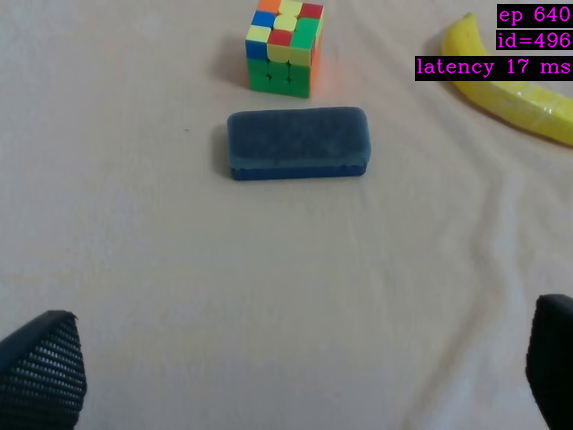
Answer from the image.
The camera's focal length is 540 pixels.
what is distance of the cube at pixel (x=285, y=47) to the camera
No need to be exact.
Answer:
Roughly 448 mm
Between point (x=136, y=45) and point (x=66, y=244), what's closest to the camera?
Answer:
Point (x=66, y=244)
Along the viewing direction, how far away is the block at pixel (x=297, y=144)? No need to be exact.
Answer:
Roughly 432 mm
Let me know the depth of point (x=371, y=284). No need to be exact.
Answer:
Roughly 395 mm
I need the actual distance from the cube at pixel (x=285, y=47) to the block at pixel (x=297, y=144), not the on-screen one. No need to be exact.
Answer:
Roughly 83 mm
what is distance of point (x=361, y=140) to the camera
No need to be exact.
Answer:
Roughly 435 mm
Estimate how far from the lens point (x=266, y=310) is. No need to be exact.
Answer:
Roughly 384 mm
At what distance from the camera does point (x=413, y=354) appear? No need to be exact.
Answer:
Roughly 367 mm
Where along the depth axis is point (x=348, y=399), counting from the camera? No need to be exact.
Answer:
Roughly 351 mm
